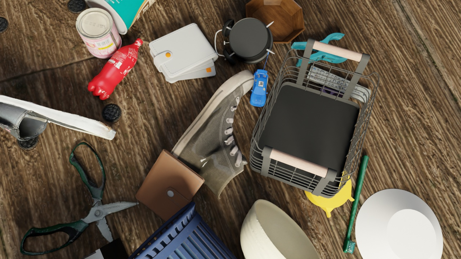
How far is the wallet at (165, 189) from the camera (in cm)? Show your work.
Edges: (185, 164), (150, 209)
Actual span across the line of sight ≈ 9.6 cm
Span in pixels = √((185 − 150)² + (209 − 164)²) = 57 px
Focal length ≈ 330 px
Distance = focal length × actual span / span in pixels = 330 × 9.6 / 57 = 55.6 cm
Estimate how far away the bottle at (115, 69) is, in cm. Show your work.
Edges: (141, 40), (94, 96)
Actual span across the line of sight ≈ 14.1 cm
Span in pixels = √((141 − 94)² + (96 − 40)²) = 73 px
Distance = focal length × actual span / span in pixels = 330 × 14.1 / 73 = 63.7 cm
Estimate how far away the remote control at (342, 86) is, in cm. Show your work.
Edges: (308, 71), (369, 97)
Actual span across the line of sight ≈ 13.7 cm
Span in pixels = √((369 − 308)² + (97 − 71)²) = 66 px
Distance = focal length × actual span / span in pixels = 330 × 13.7 / 66 = 68.5 cm
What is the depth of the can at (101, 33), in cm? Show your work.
Edges: (86, 9), (110, 57)
Actual span across the line of sight ≈ 10.3 cm
Span in pixels = √((110 − 86)² + (57 − 9)²) = 54 px
Distance = focal length × actual span / span in pixels = 330 × 10.3 / 54 = 62.9 cm
